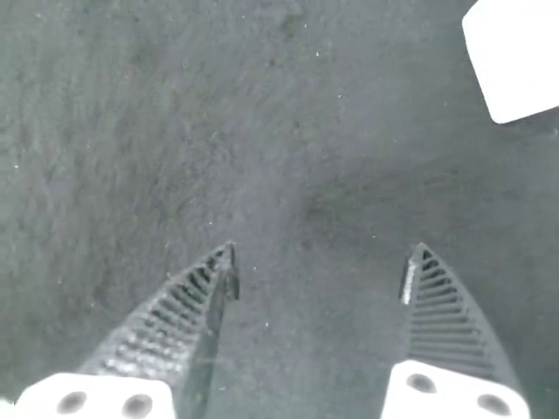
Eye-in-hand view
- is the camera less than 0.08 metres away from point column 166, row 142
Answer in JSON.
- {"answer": false}
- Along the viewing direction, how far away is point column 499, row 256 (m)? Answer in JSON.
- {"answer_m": 0.158}
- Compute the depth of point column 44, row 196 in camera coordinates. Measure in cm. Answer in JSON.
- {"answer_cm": 16.9}
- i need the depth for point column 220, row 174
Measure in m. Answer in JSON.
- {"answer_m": 0.166}
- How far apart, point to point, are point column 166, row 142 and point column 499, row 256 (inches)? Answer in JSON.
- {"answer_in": 5.6}
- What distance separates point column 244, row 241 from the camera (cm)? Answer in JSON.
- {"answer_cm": 16.3}
